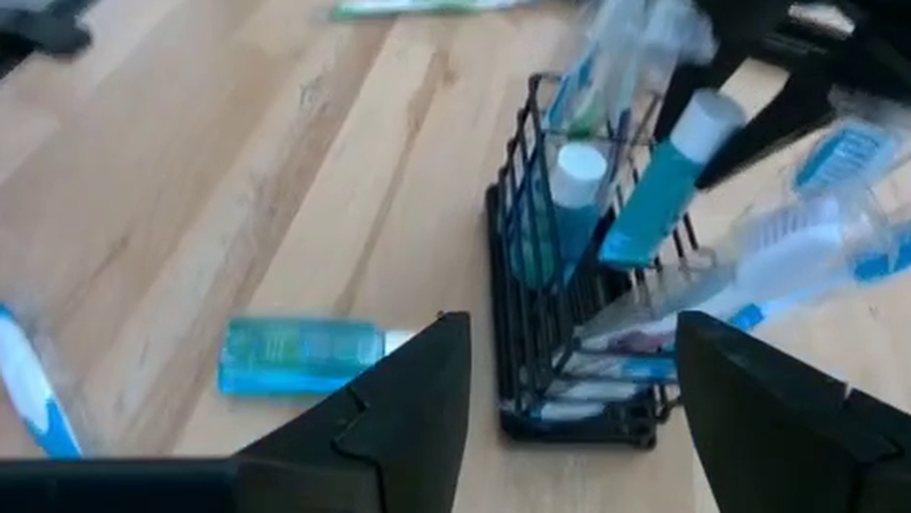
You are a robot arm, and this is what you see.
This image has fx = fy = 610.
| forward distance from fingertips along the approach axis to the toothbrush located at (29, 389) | 12 cm. |
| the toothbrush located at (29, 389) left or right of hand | Left. |
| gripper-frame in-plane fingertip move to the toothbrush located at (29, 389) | Left 21 cm / down 9 cm. |
